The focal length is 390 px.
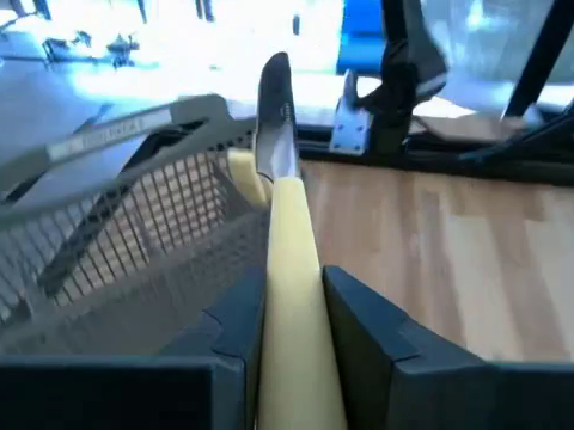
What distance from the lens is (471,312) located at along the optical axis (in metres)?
0.421

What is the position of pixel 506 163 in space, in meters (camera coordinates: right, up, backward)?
(0.308, 0.073, -0.567)

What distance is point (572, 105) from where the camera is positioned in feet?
1.757

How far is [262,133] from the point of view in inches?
7.97

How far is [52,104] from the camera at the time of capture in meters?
2.354

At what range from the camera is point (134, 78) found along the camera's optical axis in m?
2.613

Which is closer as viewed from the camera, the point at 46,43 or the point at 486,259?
the point at 486,259

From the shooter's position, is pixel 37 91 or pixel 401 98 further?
pixel 37 91

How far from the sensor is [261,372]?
8.0 cm

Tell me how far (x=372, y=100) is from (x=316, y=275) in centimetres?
47.8

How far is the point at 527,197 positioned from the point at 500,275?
157 millimetres

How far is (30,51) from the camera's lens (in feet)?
9.541

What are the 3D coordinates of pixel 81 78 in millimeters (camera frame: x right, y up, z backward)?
(-1458, 974, -2637)

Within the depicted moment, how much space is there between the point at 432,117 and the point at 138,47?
3016 mm

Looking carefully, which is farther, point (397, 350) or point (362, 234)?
point (362, 234)

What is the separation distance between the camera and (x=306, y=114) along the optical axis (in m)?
0.672

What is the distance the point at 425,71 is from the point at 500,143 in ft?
0.572
